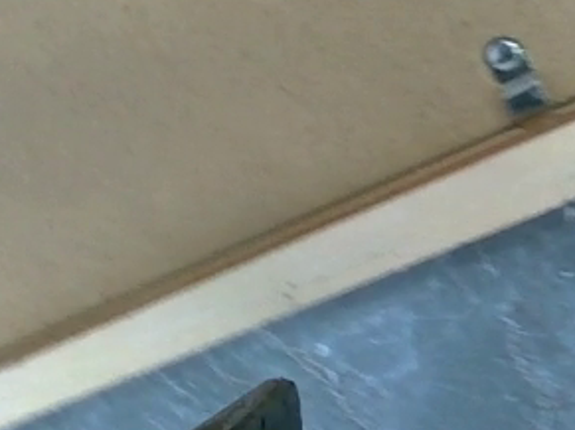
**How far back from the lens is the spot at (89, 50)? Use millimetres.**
190

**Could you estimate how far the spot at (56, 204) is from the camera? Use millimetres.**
212

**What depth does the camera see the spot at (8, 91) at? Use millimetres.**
202

